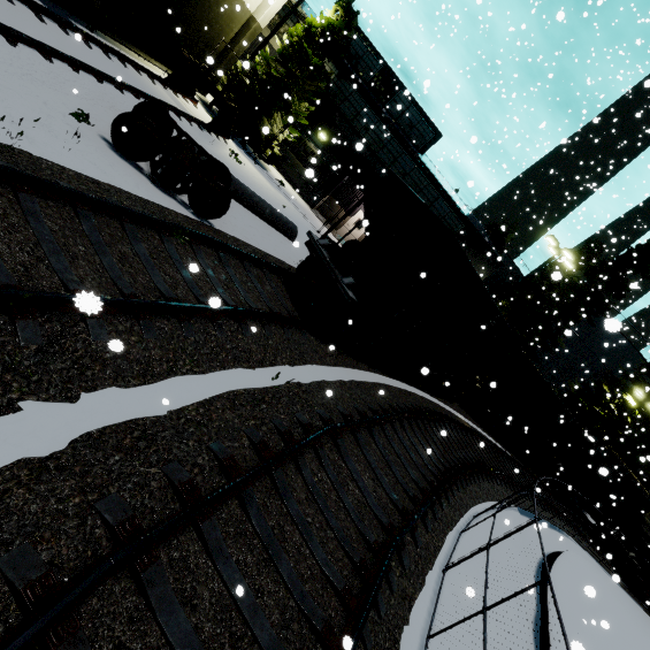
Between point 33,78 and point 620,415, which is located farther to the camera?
point 620,415

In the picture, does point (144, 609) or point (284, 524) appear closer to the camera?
point (144, 609)

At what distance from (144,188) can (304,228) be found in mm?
11845

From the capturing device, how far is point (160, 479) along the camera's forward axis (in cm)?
388

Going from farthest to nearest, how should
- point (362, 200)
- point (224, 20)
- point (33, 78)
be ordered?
1. point (224, 20)
2. point (362, 200)
3. point (33, 78)

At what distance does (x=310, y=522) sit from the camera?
5201 mm

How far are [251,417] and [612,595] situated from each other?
2362 centimetres

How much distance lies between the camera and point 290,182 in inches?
1009

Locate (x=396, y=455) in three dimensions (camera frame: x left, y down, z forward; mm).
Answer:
(-1750, 3139, 9036)

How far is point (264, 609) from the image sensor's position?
388 cm

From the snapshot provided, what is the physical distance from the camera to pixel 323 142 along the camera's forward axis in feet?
80.5

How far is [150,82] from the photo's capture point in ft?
45.5

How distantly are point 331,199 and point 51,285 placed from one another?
25.2 m

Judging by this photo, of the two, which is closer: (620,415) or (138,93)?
(138,93)

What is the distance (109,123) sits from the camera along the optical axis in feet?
29.1

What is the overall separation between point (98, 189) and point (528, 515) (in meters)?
21.2

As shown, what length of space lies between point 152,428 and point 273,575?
212cm

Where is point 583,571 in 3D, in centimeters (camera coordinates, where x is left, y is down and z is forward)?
(-1190, 1125, 1697)

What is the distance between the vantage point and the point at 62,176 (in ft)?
19.5

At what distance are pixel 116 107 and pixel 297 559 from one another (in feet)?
37.3

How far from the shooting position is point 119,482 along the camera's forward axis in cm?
356

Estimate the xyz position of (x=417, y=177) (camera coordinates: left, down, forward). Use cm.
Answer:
(-636, -1018, 2474)

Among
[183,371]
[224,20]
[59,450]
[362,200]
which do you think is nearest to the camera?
[59,450]
